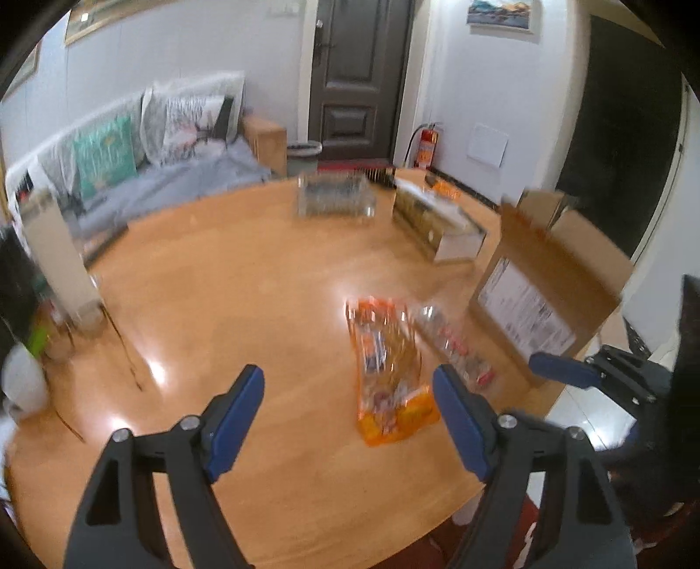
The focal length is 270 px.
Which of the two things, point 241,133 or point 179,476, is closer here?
point 179,476

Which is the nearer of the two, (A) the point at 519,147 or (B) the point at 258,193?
(B) the point at 258,193

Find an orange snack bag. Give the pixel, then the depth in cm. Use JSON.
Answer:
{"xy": [390, 372], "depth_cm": 27.0}

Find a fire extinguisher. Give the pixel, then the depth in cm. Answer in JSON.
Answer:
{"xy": [427, 147], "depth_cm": 189.8}

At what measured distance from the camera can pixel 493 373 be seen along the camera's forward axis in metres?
0.274

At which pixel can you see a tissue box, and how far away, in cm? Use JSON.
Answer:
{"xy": [438, 223], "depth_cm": 38.5}

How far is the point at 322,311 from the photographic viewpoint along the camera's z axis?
32.3 centimetres

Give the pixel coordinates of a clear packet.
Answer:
(455, 346)

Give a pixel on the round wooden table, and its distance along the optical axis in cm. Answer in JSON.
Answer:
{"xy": [228, 298], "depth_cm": 32.4}

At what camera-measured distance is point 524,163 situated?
1.366 meters

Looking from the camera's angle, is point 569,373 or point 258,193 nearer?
point 569,373

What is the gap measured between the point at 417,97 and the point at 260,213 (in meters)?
2.091

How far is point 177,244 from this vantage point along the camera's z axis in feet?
1.312

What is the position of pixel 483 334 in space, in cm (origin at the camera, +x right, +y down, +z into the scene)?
(17.5, 4.9, 31.7)

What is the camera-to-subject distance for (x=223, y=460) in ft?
0.213

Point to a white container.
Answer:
(57, 254)

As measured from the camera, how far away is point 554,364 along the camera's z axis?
0.127m

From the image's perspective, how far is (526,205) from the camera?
9.69 inches

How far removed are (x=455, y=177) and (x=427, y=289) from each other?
2.007m

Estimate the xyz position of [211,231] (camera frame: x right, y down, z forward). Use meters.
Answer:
(-0.250, -0.117, 0.433)

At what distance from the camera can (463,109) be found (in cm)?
157.6

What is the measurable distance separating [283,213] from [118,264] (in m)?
0.338
